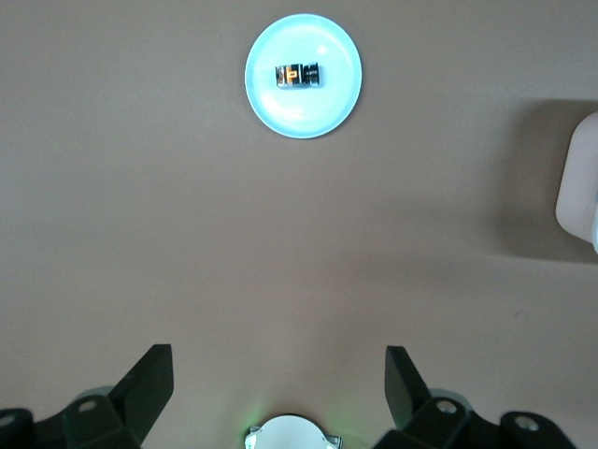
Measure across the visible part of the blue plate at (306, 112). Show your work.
Physical size ≈ 18.5 cm
Edges: (245, 76), (361, 76)
Size in the image = 361 - 245 = 116 px
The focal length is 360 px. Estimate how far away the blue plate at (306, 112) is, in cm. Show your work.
Depth = focal length · physical size / size in the image = 360 · 18.5 / 116 = 57.4 cm
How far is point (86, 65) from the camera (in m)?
0.618
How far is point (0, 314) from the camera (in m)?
0.739
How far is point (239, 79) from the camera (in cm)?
59.9
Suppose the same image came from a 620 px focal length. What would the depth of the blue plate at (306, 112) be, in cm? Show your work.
Depth = focal length · physical size / size in the image = 620 · 18.5 / 116 = 98.9 cm
